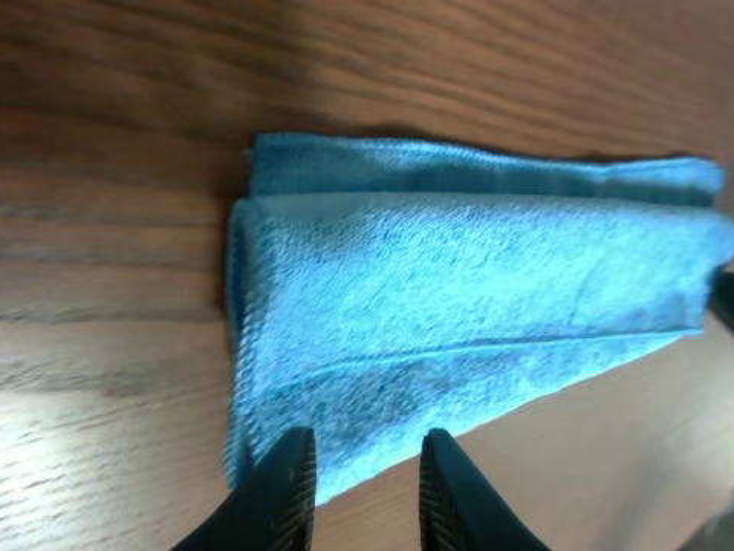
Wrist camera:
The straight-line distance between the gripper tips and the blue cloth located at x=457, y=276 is 0.091 m.
